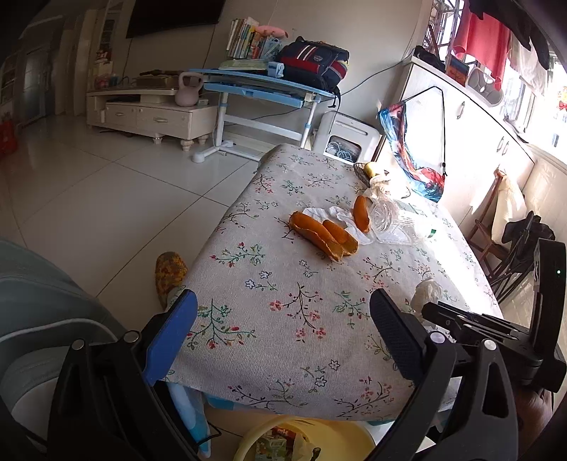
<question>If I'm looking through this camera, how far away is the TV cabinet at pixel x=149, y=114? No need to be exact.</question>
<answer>about 1213 millimetres</answer>
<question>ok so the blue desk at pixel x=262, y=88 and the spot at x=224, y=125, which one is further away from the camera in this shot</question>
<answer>the spot at x=224, y=125</answer>
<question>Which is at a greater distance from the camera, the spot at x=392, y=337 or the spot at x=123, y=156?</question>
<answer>the spot at x=123, y=156</answer>
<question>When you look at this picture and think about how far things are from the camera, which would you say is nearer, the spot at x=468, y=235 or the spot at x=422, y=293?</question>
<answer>the spot at x=422, y=293</answer>
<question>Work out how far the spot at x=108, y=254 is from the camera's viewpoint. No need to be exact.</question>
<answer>about 618 millimetres</answer>
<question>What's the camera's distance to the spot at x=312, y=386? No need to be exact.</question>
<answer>about 129 millimetres</answer>
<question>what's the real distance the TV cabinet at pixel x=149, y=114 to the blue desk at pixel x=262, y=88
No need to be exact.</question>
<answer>about 905 millimetres</answer>
